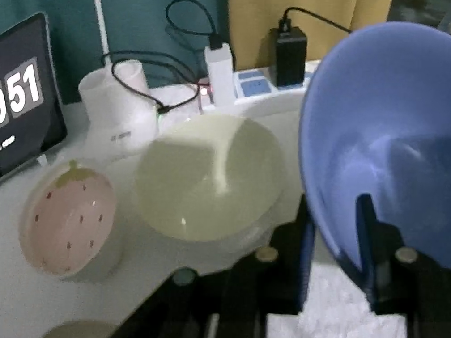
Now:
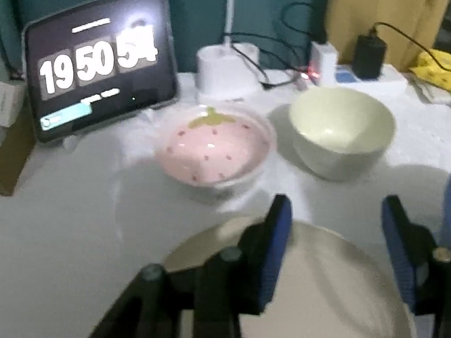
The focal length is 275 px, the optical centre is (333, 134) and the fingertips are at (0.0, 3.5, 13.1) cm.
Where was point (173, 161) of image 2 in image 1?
[42, 233]
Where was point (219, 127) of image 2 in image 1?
[88, 181]
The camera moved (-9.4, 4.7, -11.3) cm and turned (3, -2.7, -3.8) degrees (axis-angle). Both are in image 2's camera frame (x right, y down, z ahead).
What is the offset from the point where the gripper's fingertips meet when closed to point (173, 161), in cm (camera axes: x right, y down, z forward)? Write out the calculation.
Same point in image 1: (42, 233)
Lens distortion: too large to triangulate
Depth by eye ~ 23.9 cm
Right of the camera ~ -15.9 cm
Down from the camera ~ 2.7 cm
Offset = (right, down, depth) - fingertips = (-15.9, 2.7, 23.9) - (0.0, 3.5, 13.1) = (-15.9, -0.8, 10.8) cm
Would the fingertips close on that exact spot? no
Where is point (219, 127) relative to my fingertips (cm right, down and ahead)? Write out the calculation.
Same point in image 1: (88, 181)
Lens distortion: too large to triangulate
Depth by eye ~ 29.5 cm
Right of the camera ~ -13.1 cm
Down from the camera ~ -0.9 cm
Offset = (right, down, depth) - fingertips = (-13.1, -0.9, 29.5) - (0.0, 3.5, 13.1) = (-13.1, -4.4, 16.4) cm
Would the fingertips close on that exact spot? no
